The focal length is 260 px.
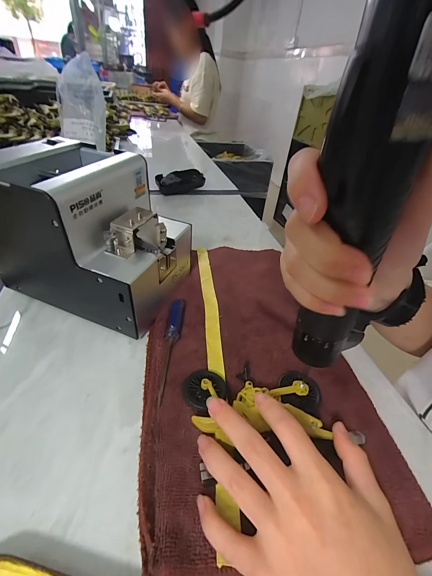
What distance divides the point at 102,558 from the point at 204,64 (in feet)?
5.36

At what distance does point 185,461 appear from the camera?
0.627 feet

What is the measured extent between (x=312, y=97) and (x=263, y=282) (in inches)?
69.56

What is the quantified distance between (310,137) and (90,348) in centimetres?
216.7

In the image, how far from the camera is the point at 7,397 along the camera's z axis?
0.732 feet

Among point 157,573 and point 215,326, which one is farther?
point 215,326

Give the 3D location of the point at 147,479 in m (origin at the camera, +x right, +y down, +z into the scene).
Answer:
(-0.047, 0.132, 0.182)

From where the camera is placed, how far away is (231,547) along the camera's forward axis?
146 mm

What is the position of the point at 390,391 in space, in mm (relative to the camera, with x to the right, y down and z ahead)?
(172, 102, 261)

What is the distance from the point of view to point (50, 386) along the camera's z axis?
0.23 metres

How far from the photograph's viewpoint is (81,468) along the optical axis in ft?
0.62

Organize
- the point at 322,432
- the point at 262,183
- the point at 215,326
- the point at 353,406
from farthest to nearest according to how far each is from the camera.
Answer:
1. the point at 262,183
2. the point at 215,326
3. the point at 353,406
4. the point at 322,432

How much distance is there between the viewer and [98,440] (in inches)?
8.13

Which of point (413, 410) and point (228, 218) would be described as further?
point (228, 218)

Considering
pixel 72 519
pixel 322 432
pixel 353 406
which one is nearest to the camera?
pixel 72 519

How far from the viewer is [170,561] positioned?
148 millimetres

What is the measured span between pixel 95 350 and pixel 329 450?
0.734 feet

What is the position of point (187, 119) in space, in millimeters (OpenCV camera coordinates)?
(-155, -916, 1440)

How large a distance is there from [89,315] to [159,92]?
5.082ft

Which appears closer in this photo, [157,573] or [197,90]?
[157,573]

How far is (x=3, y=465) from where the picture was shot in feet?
0.61

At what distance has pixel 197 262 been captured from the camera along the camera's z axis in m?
0.37

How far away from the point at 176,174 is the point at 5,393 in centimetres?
50.2
